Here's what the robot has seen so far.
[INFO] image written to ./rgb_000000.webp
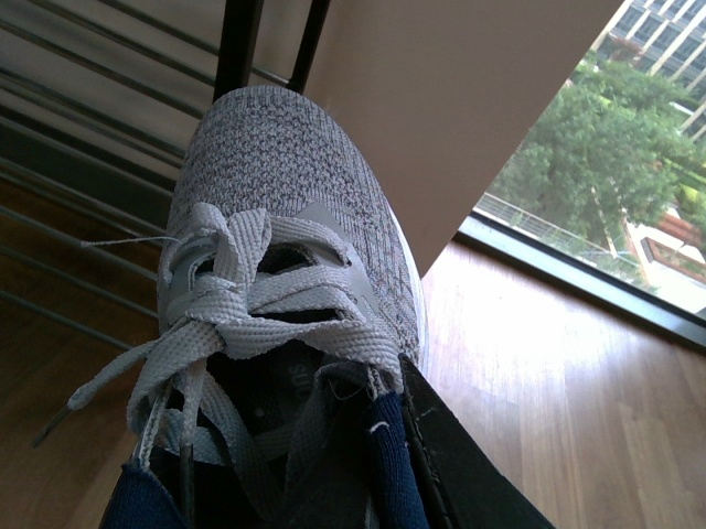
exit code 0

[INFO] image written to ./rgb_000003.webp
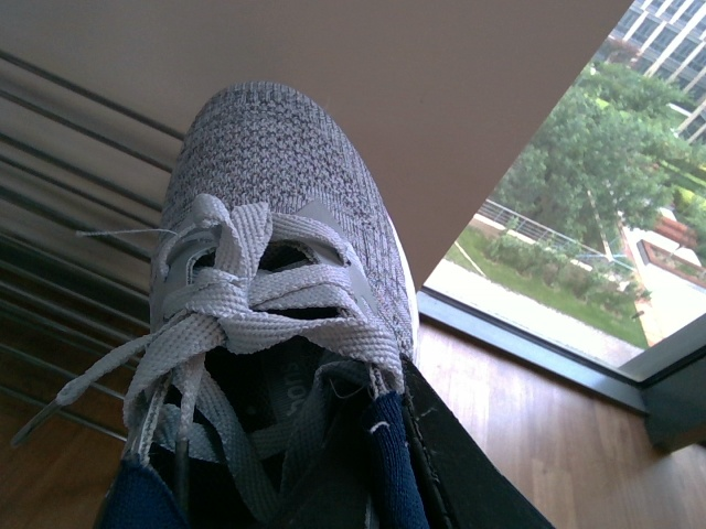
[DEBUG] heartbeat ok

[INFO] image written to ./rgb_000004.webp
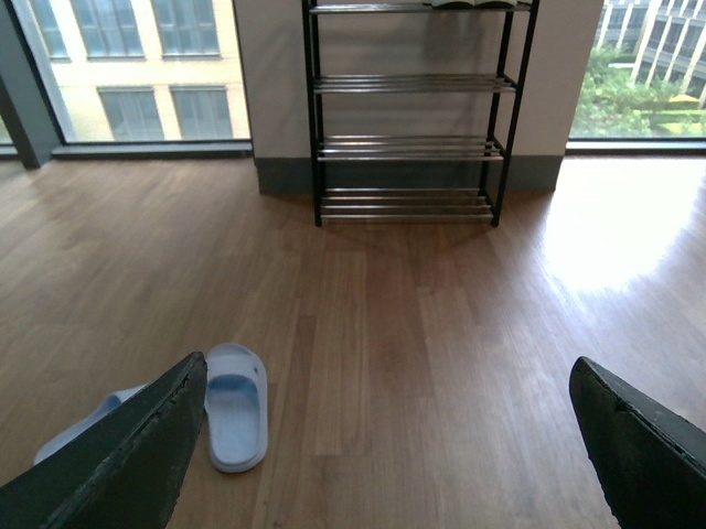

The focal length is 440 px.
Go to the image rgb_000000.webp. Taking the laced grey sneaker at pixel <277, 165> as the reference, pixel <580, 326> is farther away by 85cm.
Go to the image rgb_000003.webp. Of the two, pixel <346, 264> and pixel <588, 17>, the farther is pixel <588, 17>.
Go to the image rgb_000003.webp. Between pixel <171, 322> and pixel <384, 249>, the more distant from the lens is pixel <384, 249>.
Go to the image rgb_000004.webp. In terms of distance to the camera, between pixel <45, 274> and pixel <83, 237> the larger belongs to pixel <83, 237>.
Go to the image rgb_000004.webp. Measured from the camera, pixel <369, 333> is 86cm away.
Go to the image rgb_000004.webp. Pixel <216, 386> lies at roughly 71cm from the camera.
